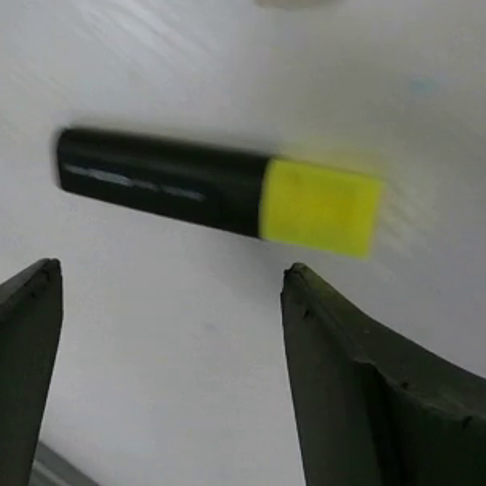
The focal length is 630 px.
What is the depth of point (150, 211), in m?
0.204
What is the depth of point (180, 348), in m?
0.250
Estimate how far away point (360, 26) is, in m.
0.165
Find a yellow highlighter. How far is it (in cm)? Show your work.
Pixel: (241, 192)
Edge pixels: (57, 155), (375, 219)
Apparent size = √((375 − 57)² + (219 − 155)²) = 324 px
Real size ≈ 10.3 cm
Distance from the camera = focal length × real size / apparent size = 630 × 10.3 / 324 = 20.0 cm
